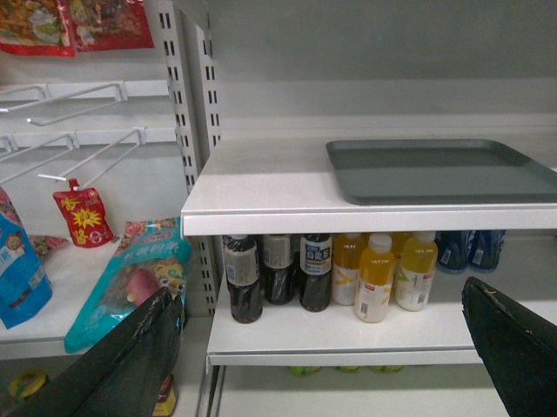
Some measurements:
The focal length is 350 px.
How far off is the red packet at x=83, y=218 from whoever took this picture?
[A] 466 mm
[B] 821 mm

B

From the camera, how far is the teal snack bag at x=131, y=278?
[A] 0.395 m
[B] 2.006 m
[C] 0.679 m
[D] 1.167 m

C

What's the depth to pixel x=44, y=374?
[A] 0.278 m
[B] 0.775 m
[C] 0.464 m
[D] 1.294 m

B

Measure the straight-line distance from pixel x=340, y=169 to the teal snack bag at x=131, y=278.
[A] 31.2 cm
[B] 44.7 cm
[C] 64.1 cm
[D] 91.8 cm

B

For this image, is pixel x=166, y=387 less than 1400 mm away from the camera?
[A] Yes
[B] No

A

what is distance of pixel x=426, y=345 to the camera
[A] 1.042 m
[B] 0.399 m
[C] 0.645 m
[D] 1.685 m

C

